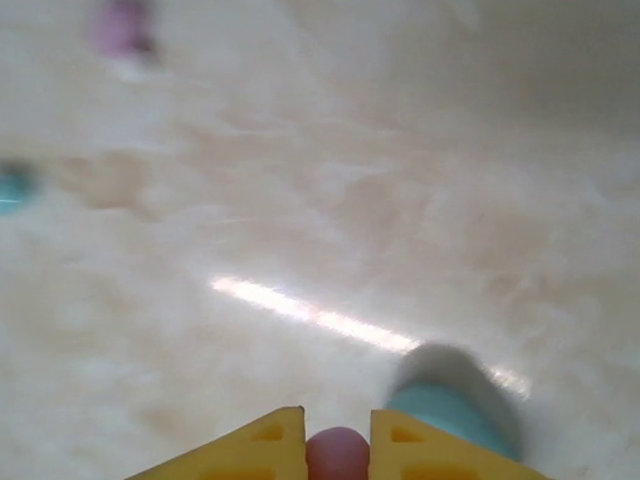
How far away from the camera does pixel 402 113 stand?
15.2cm

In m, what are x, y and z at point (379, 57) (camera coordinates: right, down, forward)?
(0.018, -0.055, 0.149)

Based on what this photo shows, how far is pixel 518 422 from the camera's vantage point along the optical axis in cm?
16.9

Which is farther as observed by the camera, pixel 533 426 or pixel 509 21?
pixel 533 426

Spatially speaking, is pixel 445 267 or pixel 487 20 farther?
pixel 445 267

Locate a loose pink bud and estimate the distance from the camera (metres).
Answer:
(121, 24), 0.165 metres

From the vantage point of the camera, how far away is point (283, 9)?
15.5cm

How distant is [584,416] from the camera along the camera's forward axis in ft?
0.53

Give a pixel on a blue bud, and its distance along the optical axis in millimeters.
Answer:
(4, 185), 212 millimeters

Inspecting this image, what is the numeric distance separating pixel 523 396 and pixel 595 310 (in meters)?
0.04

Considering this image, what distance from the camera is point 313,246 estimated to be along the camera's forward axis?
0.18m

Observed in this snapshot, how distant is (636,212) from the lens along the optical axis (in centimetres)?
13.7

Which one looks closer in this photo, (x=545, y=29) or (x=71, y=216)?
(x=545, y=29)

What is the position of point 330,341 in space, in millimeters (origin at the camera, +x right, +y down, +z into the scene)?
(4, 38, 186)

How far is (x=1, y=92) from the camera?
8.08 inches

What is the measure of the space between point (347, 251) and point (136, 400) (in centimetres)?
13.6

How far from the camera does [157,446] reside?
240mm

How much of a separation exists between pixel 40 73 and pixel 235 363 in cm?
13.8
